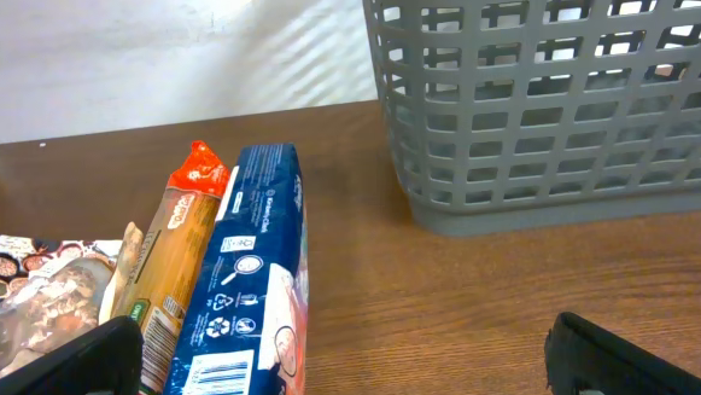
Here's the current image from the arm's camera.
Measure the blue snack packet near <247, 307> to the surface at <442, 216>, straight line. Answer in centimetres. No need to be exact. 18
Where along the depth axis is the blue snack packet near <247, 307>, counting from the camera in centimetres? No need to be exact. 22
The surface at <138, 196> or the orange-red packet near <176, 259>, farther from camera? surface at <138, 196>
